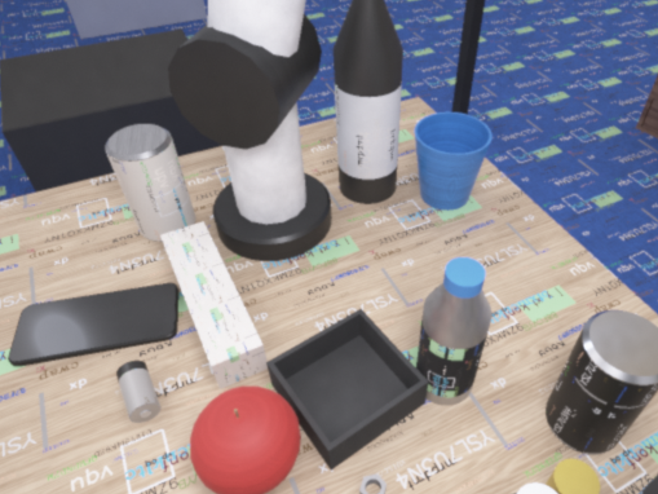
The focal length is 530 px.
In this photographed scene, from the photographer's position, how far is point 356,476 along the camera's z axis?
0.432 metres

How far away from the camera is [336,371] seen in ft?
1.642

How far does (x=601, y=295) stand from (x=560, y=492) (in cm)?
25.8

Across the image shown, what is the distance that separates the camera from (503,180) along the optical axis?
2.296ft

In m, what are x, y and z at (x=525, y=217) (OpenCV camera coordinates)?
(0.248, -0.036, 0.644)

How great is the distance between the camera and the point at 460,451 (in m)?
0.440

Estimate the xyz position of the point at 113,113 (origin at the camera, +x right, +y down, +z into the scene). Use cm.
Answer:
(-62.3, -38.9, 162.3)

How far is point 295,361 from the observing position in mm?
489

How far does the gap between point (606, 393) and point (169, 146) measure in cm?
47.6

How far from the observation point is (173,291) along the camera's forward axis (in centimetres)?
57.7

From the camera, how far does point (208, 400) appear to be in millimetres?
492

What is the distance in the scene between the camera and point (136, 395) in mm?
471

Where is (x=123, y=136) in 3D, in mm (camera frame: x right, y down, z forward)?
(-214, -116, 585)

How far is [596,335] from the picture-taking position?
37.1 centimetres

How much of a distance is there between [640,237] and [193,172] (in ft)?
4.715
